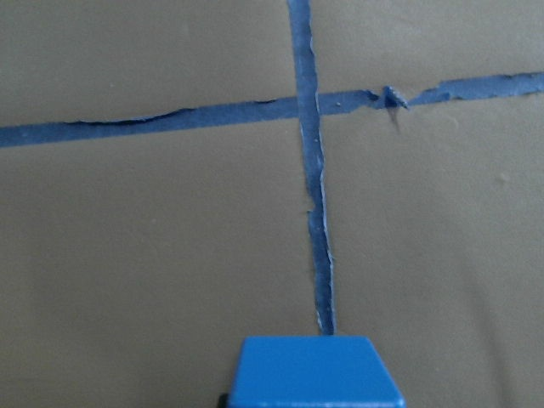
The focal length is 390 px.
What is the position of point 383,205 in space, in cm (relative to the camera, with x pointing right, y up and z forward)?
(4.9, -0.1, 17.4)

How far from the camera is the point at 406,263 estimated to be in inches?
6.78

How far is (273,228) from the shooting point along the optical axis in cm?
17.7

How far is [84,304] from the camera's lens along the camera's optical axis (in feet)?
0.596

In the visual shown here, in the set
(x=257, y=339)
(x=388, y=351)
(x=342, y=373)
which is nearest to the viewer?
(x=342, y=373)

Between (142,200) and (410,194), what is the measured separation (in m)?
0.122

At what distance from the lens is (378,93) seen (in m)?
0.177

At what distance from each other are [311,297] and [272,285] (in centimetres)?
1.8

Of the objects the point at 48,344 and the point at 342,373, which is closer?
the point at 342,373

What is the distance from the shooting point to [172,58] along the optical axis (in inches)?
7.29

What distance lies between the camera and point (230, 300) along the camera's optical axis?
0.177 m

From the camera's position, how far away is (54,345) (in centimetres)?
18.1

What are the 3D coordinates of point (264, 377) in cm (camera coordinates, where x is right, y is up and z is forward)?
(-0.2, -5.0, 11.1)

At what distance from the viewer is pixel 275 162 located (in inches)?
7.04

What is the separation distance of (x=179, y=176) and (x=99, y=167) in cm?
3.9

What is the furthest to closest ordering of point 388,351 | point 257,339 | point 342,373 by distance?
point 388,351, point 257,339, point 342,373

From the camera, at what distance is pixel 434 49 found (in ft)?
0.579

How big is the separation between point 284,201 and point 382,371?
0.085 metres

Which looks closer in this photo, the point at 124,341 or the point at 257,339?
the point at 257,339

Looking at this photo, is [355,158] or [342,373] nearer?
[342,373]

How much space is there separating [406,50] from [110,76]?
138 millimetres

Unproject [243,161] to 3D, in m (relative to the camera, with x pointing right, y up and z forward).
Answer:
(-0.014, 0.019, 0.180)

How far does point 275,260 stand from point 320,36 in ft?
0.343
